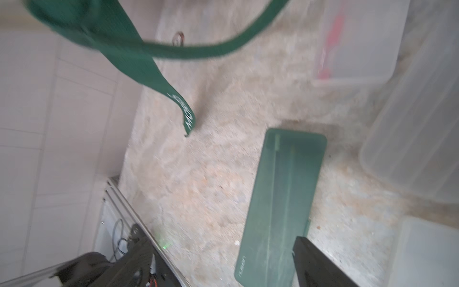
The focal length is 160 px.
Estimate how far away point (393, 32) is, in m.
0.162
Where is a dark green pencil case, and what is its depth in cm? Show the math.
Location: (280, 203)
Edges: (250, 203), (309, 216)
Apparent span = sqrt((309 - 250)^2 + (216 - 203)^2) = 60 px
Actual span ≈ 7.1 cm
Distance from the camera = focal length * actual span / apparent span = 160 * 7.1 / 60 = 18.9 cm
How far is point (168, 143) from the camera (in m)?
0.376
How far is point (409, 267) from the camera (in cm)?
14.4
